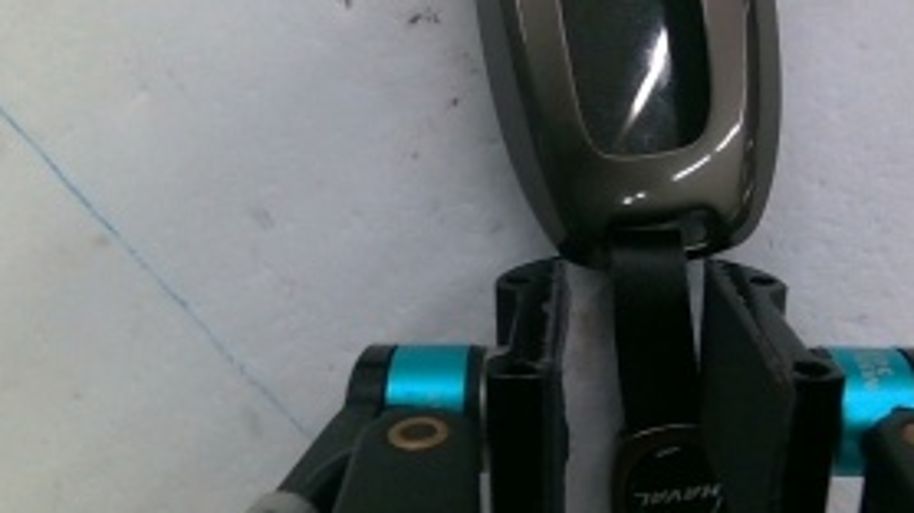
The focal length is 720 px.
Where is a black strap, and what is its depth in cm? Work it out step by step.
Position in the image: (659, 383)
Endpoints: (643, 232), (663, 422)
Apparent size = √((663 − 643)² + (422 − 232)²) = 191 px
Actual size ≈ 2.5 cm
Distance from the camera = focal length × actual size ÷ apparent size = 720 × 2.5 ÷ 191 = 9.4 cm
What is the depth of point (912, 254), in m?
0.113
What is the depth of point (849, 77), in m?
0.113
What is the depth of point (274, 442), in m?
0.117
